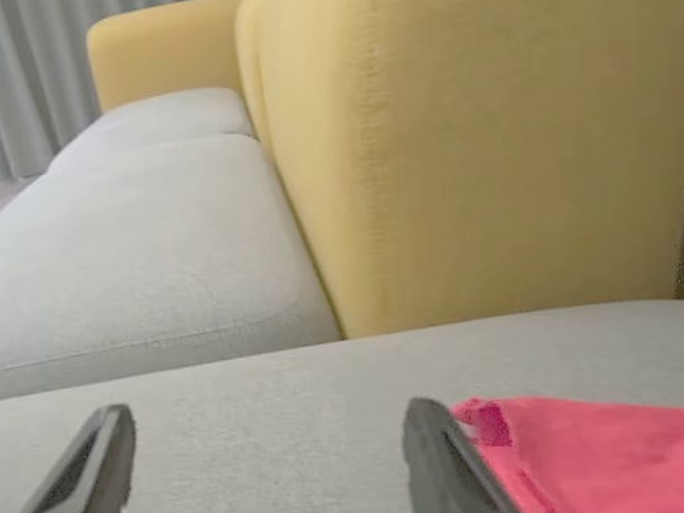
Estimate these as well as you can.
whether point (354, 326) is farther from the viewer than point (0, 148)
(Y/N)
N.
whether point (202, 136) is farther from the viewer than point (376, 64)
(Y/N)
Y.
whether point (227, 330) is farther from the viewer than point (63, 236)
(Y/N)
N.
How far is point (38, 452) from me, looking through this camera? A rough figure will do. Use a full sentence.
Point (38, 452) lies at roughly 15 in from the camera.
